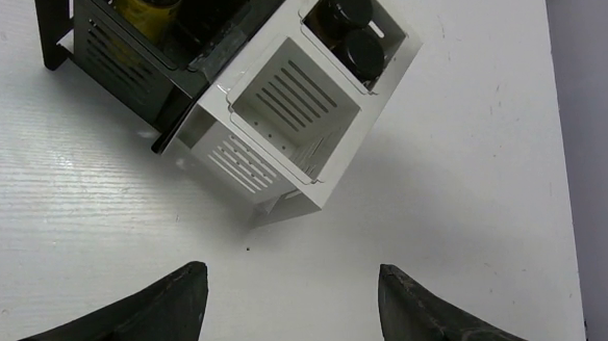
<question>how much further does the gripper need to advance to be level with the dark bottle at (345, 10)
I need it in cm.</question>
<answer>24.3cm</answer>
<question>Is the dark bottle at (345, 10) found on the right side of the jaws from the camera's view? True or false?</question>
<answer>true</answer>
